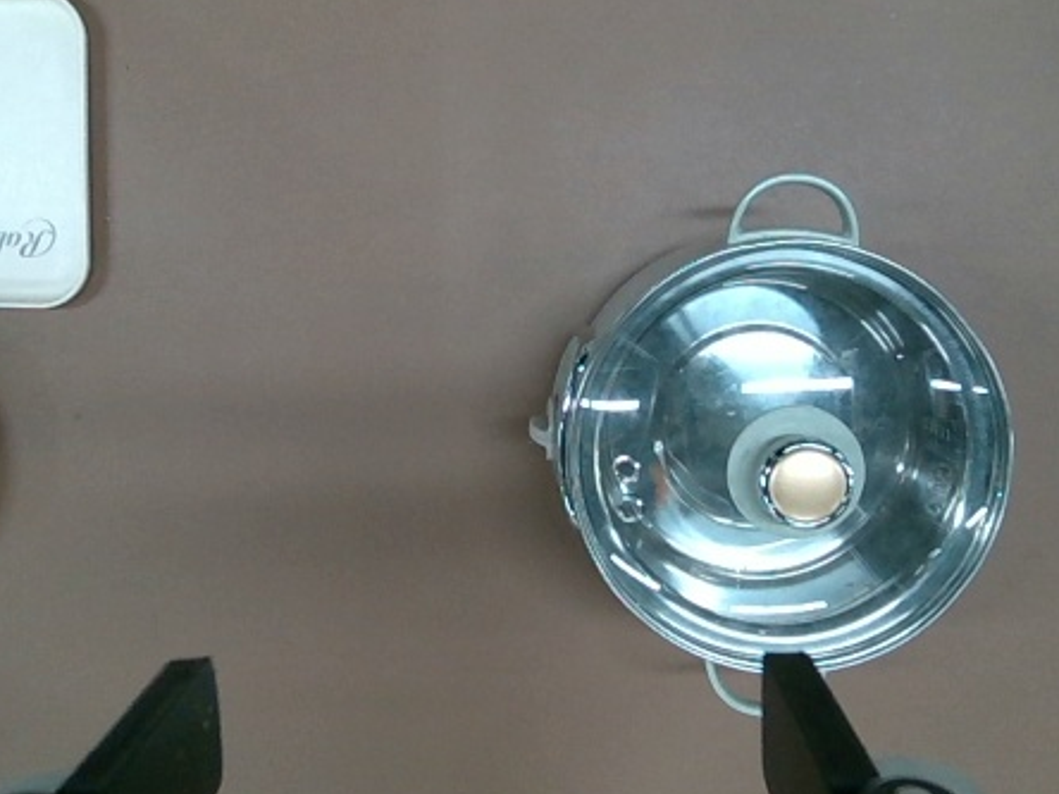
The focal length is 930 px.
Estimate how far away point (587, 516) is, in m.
0.518
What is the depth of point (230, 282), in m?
0.647
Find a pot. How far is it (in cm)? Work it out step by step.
Position in the image: (776, 432)
Edge pixels: (607, 578), (959, 320)
Apparent size = √((959 - 607)² + (578 - 320)²) = 436 px
Real size ≈ 23.6 cm
Depth = focal length × real size / apparent size = 930 × 23.6 / 436 = 50.3 cm
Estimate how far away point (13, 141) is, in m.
0.643
